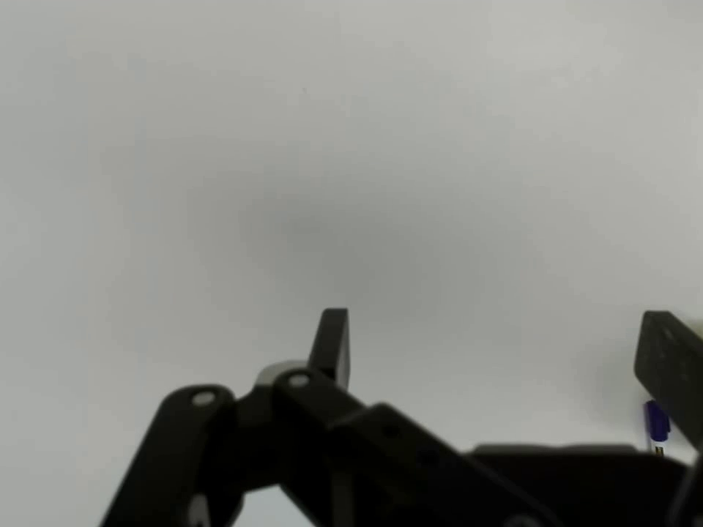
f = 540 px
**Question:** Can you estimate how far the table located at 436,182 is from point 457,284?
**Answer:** 91 mm

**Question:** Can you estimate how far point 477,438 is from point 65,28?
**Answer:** 478 mm

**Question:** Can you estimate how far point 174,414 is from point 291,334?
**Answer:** 375 mm

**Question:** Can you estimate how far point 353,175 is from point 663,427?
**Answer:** 374 mm

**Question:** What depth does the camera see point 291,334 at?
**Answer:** 479 mm

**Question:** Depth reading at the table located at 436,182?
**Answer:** 429 mm

